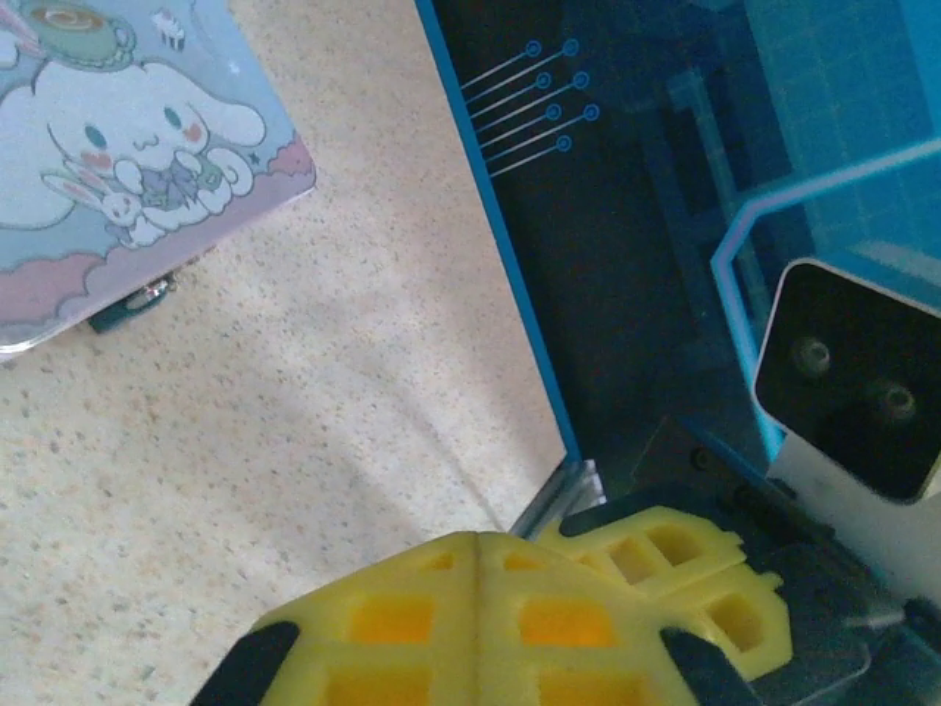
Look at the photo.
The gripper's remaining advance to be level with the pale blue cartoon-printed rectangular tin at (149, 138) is fourteen centimetres.
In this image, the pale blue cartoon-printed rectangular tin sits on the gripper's left.
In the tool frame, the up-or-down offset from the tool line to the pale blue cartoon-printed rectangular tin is five centimetres up.
